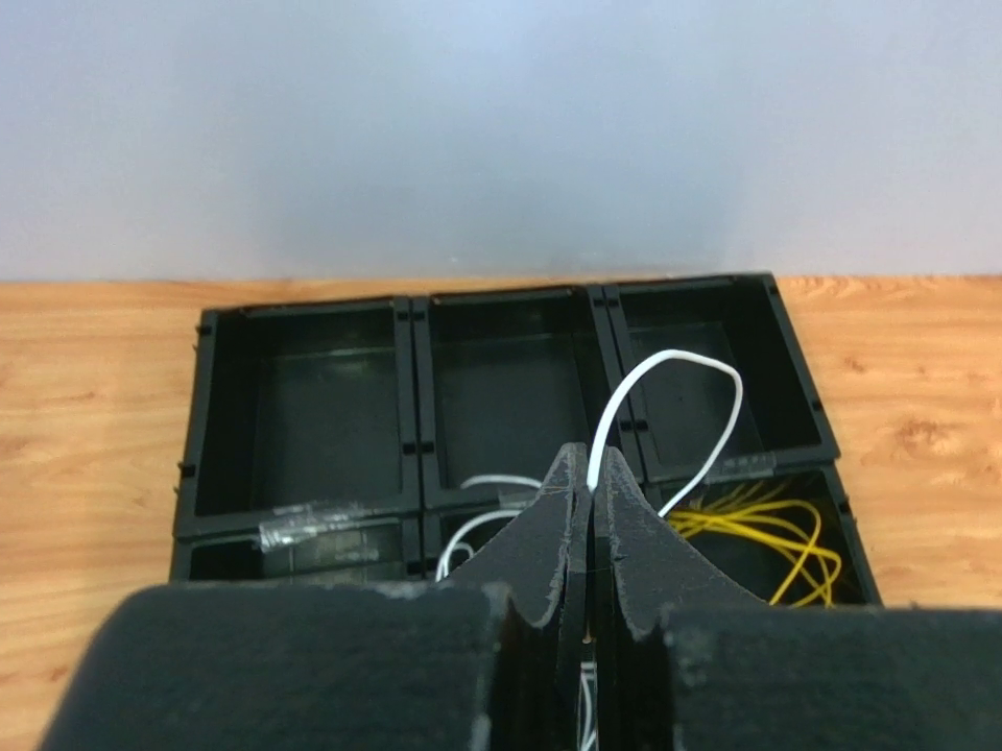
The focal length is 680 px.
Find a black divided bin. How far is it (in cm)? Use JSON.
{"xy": [300, 434], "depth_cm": 44.8}
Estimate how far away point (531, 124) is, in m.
0.406
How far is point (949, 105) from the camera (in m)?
0.426
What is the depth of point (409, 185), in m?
0.438
